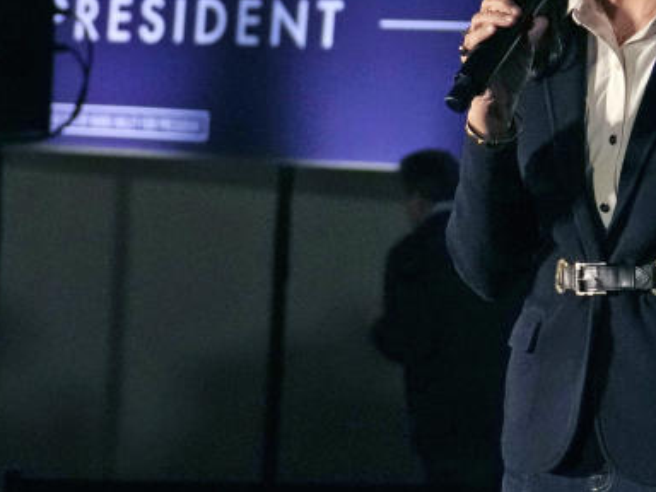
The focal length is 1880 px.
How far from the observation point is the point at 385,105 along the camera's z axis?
575 cm

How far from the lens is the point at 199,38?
604 cm

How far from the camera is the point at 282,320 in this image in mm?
6716

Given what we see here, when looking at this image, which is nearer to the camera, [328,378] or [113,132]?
[113,132]

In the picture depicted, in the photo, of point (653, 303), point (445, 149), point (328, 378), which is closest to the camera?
point (653, 303)

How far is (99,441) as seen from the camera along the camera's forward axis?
356 inches

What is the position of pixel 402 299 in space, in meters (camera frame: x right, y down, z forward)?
(0.19, 0.14, 4.82)

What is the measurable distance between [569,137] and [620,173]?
0.08 m

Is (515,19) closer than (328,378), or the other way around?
(515,19)

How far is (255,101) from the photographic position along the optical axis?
5.93 m

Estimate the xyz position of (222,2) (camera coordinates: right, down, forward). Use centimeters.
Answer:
(-34, -78, 604)

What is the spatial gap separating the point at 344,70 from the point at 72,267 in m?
3.51

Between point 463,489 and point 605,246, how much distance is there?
124 inches

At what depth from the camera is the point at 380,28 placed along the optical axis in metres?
5.77

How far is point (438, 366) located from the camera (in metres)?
4.82

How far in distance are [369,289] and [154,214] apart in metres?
1.09

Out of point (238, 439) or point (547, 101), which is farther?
point (238, 439)

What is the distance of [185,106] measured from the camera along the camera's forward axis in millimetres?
6011

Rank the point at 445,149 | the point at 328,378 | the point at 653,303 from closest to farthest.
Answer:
the point at 653,303, the point at 445,149, the point at 328,378

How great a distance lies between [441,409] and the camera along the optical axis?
4886 millimetres

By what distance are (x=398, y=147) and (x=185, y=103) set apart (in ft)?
2.42

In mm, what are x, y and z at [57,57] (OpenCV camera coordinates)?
(-901, -630, 6314)

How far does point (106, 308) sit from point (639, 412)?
24.8ft
